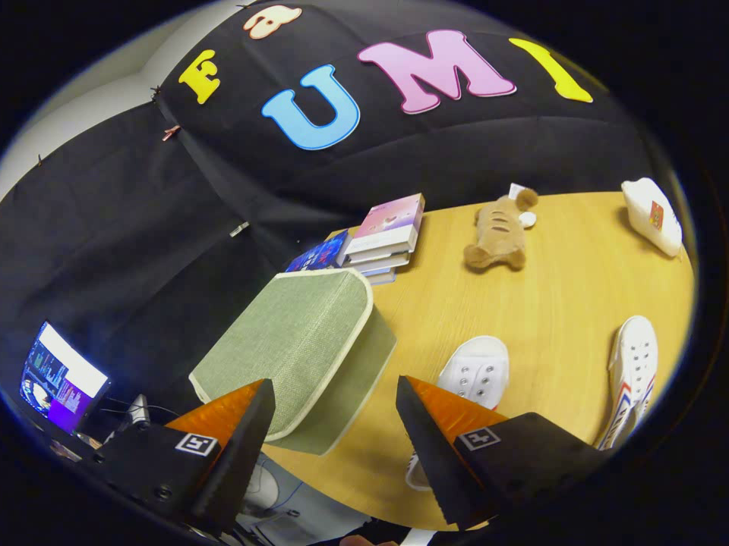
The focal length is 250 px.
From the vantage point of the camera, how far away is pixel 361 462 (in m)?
0.236

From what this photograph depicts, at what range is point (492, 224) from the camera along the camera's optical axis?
1.436 feet

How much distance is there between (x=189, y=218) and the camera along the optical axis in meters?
0.874

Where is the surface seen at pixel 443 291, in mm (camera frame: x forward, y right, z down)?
(452, 148, 39)

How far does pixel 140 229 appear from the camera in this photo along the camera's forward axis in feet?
2.251

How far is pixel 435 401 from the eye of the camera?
0.348 ft

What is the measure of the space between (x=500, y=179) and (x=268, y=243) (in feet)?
3.367

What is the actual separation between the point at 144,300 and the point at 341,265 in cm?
80.8

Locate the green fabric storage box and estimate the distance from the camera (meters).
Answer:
(301,348), 0.250 meters

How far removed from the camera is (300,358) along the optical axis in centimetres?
24.4

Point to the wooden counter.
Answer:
(528, 302)

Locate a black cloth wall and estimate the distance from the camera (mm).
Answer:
[147, 250], 714 mm

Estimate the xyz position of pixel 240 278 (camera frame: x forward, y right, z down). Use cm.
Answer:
(105.3, -57.2, 2.6)

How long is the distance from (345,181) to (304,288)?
2.001 ft

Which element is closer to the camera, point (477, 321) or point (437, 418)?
point (437, 418)

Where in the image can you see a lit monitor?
[62,378]

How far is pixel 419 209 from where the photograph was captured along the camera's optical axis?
1.932 ft

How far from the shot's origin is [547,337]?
268 mm

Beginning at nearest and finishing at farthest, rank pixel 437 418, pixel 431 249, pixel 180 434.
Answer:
1. pixel 180 434
2. pixel 437 418
3. pixel 431 249

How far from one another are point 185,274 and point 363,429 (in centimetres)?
96.6

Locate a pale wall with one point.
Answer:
(95, 98)

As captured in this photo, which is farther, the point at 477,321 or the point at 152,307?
the point at 152,307
